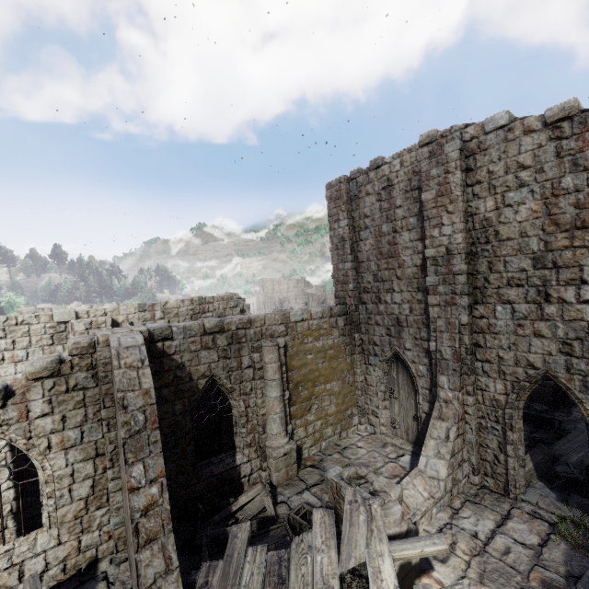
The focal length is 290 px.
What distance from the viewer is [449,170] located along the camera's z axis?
962 centimetres

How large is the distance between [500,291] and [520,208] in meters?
2.46

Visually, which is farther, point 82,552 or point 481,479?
point 481,479

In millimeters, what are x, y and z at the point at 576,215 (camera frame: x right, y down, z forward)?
(7243, -2021, 7562)

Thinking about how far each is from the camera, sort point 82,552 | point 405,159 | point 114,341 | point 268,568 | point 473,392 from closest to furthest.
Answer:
point 268,568
point 114,341
point 82,552
point 473,392
point 405,159

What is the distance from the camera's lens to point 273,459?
1034cm

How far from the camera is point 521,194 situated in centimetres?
846

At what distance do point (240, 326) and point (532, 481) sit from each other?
11.1m

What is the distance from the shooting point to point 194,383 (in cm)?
957

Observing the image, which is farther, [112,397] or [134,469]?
[112,397]

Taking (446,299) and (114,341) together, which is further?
(446,299)

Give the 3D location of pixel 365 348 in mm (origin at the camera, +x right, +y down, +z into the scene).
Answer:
(3323, 2508, 13719)

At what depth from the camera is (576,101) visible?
24.2 ft

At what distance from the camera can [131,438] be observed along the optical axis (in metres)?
6.06

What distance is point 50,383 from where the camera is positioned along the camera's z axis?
7.46 m

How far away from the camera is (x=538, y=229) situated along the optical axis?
26.9 ft

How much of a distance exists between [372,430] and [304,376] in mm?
4666

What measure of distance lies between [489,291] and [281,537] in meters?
9.36

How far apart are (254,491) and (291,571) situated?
424cm

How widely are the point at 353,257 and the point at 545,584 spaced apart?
36.9 feet

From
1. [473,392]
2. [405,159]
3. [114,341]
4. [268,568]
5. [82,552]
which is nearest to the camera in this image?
[268,568]

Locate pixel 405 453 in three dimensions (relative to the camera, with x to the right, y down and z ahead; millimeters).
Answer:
(4486, 6422, 11914)

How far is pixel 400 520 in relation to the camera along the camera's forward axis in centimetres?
667
